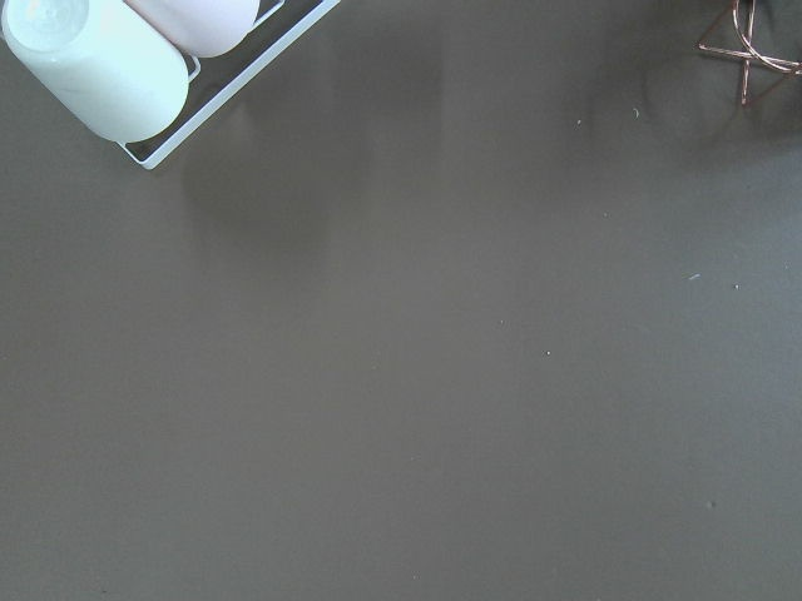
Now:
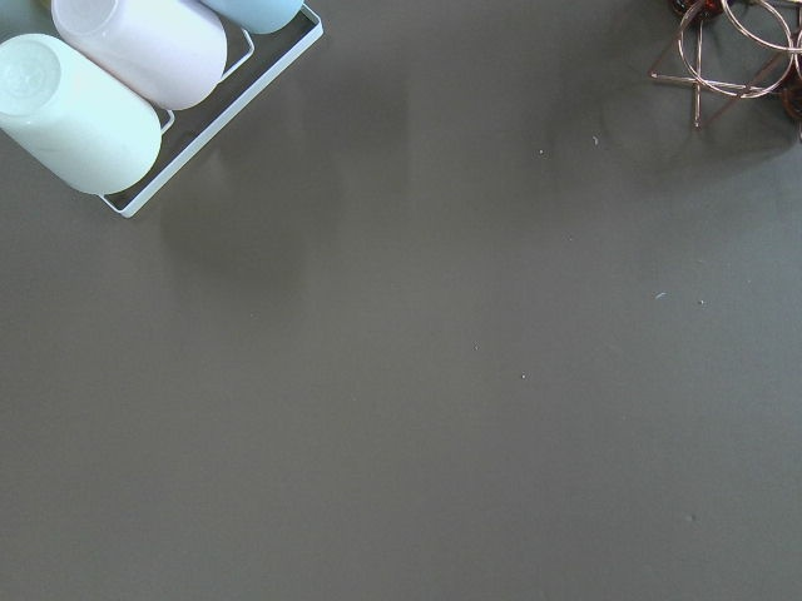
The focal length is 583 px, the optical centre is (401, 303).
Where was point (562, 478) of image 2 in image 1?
[581, 459]
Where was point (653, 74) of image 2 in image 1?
[701, 46]
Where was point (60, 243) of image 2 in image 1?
[79, 193]
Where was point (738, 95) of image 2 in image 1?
[792, 71]
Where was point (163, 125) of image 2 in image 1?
[190, 73]
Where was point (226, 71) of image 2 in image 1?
[257, 20]
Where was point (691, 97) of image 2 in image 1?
[739, 72]
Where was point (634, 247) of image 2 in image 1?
[670, 226]
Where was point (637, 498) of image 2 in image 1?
[656, 483]
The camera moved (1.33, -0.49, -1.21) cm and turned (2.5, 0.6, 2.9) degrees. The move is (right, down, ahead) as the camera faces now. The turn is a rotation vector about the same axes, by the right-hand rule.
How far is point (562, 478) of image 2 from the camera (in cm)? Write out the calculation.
Match in image 1: (581, 459)
Lens distortion: small
Without the rotation = (581, 459) rotated by (-2.5, -0.6, -2.9) degrees = (585, 477)
Parallax in x = 585 - 562 = 23 px
Pixels from centre = 585 - 401 = 184 px
Depth = (focal length · move right - pixels from centre · move ahead) / parallax = (583 · 1.33 - 184 · (-1.21)) / 23 = (775.39 - (-222.64)) / 23 = 998.03 / 23 = 43.4 cm
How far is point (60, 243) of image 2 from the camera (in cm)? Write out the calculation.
Match in image 1: (79, 193)
Lens distortion: small
Without the rotation = (79, 193) rotated by (-2.5, -0.6, -2.9) degrees = (69, 235)
Parallax in x = 69 - 60 = 9 px, too small to triangulate
Depth ≈ 45.7 cm
